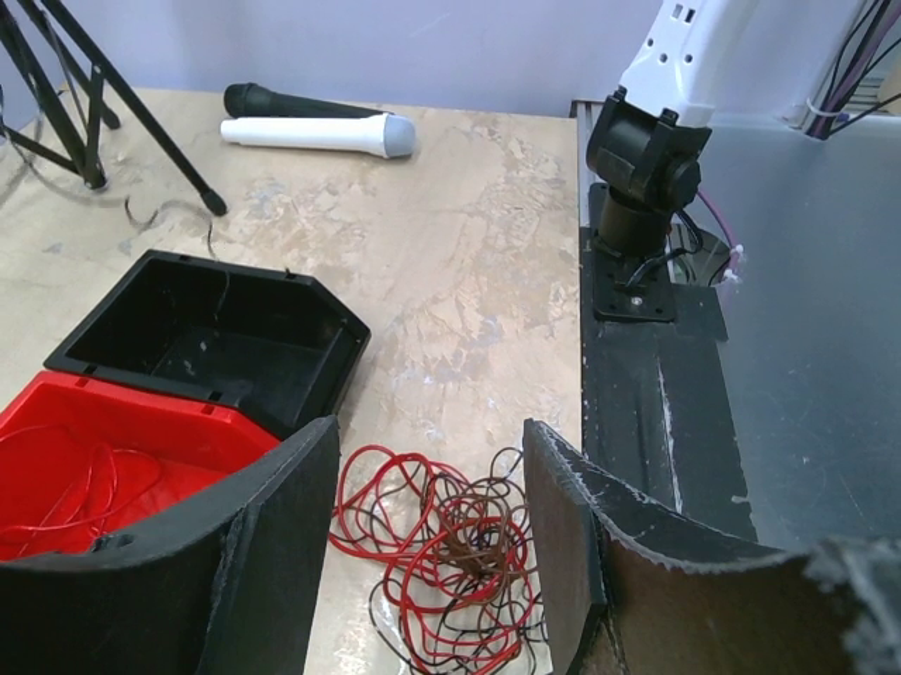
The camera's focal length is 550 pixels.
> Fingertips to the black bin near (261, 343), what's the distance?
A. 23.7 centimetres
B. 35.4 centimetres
B.
